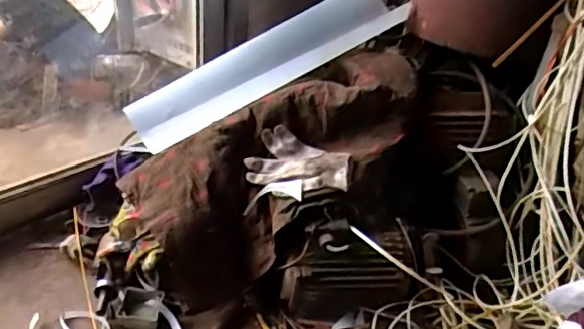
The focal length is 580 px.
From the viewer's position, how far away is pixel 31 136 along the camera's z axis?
1.506 metres

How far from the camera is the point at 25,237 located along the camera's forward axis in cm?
120.2

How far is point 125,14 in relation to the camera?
4.875 ft

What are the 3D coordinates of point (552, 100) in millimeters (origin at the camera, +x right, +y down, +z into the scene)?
(464, -114, 1029)

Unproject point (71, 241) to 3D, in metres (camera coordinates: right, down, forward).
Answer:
(-0.444, 0.155, 1.164)

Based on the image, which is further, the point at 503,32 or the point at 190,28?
the point at 190,28

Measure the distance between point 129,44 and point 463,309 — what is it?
1.102 meters

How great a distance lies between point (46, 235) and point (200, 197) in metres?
0.419

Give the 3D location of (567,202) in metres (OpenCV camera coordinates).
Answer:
(0.498, 0.068, 1.044)

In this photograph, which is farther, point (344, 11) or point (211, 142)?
point (344, 11)

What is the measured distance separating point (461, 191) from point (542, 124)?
192mm

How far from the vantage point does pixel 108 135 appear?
1617 millimetres

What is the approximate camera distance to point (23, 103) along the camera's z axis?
49.81 inches

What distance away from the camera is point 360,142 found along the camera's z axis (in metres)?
1.084

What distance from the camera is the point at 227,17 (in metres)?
1.408

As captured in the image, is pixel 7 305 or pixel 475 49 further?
pixel 475 49

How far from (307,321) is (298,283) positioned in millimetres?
101

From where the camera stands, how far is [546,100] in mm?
1022

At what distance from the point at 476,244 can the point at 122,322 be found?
0.686m

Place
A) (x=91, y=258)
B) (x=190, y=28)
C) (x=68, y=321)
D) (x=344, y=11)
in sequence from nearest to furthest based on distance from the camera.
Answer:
(x=68, y=321) < (x=91, y=258) < (x=344, y=11) < (x=190, y=28)

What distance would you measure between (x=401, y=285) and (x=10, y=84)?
81.7 cm

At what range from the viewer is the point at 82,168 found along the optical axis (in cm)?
124.1

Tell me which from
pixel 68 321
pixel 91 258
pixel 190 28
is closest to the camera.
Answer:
pixel 68 321
